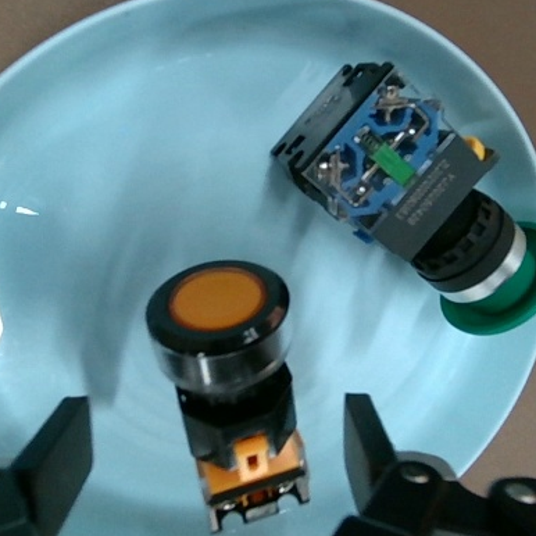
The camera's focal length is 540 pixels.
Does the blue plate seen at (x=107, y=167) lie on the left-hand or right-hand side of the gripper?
left
